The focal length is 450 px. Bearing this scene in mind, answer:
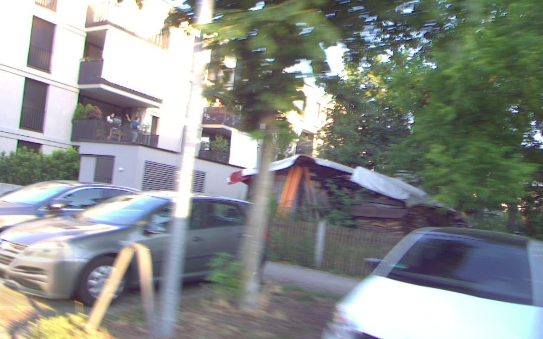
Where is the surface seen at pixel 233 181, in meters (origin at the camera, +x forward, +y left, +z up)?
(15.44, 1.23, -0.40)

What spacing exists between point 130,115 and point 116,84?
365cm

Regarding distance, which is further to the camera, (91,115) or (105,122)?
(105,122)

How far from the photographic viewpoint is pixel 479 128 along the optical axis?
1014cm

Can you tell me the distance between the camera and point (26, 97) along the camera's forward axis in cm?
2404

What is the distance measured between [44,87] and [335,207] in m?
16.8

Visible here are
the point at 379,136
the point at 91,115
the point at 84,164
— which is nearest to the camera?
the point at 84,164

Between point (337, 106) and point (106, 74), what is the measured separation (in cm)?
2051

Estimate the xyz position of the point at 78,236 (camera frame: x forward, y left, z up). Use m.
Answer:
(5.86, 2.34, -0.80)

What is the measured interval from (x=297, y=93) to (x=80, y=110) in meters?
22.5

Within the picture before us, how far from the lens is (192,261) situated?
6817mm

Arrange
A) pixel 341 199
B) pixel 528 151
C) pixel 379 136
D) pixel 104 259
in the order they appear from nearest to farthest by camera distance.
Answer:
pixel 104 259 < pixel 528 151 < pixel 341 199 < pixel 379 136

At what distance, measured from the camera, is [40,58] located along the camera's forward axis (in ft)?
80.2

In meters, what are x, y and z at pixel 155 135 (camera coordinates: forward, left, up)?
(29.84, 7.14, 2.01)

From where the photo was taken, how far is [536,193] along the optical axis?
1196 centimetres

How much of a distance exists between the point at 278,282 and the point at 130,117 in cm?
2260

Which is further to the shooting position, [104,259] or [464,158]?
[464,158]

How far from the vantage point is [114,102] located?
92.1 feet

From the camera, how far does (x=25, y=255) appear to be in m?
5.60

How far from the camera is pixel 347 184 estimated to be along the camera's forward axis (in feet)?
53.1

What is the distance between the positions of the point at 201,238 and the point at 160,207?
0.74 metres

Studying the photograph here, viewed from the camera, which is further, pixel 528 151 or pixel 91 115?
pixel 91 115

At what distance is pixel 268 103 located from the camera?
18.0ft
